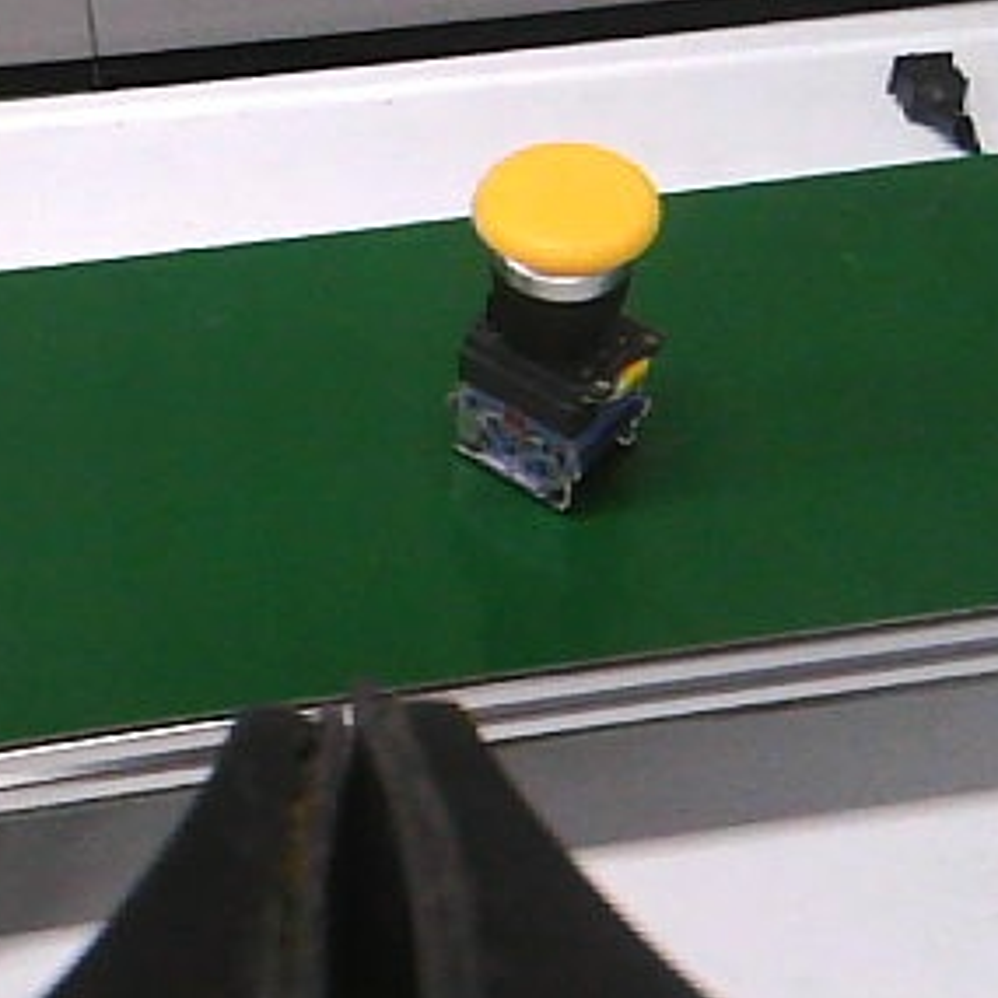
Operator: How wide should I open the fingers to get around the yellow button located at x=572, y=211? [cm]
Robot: Approx. 3.5 cm.
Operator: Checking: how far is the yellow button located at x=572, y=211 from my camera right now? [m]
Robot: Approx. 0.324 m.
